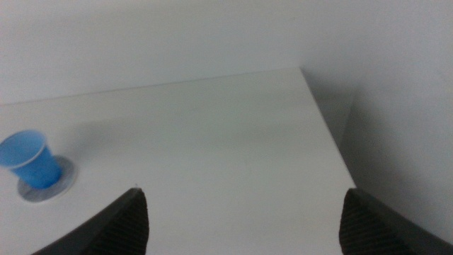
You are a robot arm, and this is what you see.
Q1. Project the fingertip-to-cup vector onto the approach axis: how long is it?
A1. roughly 31.4 centimeters

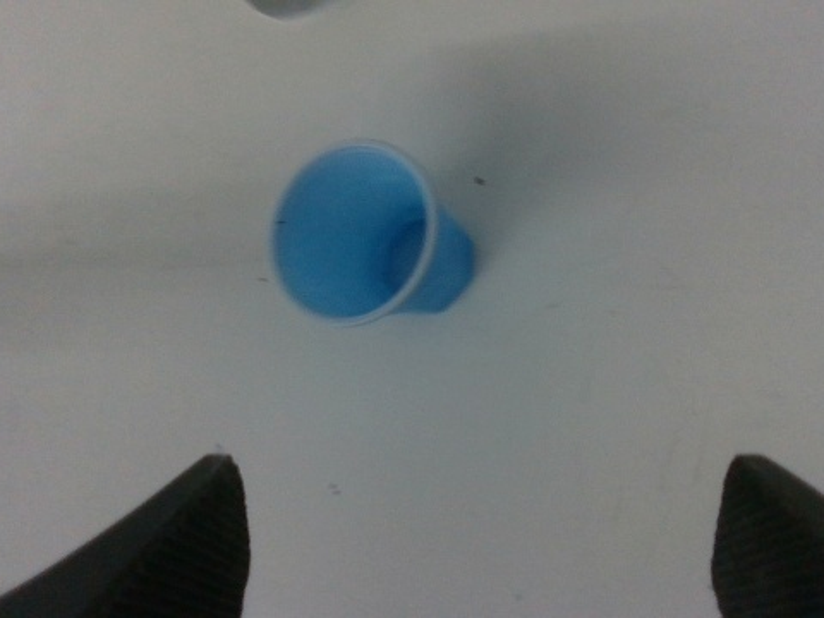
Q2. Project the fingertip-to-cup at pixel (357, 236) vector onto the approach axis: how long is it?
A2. roughly 23.8 centimeters

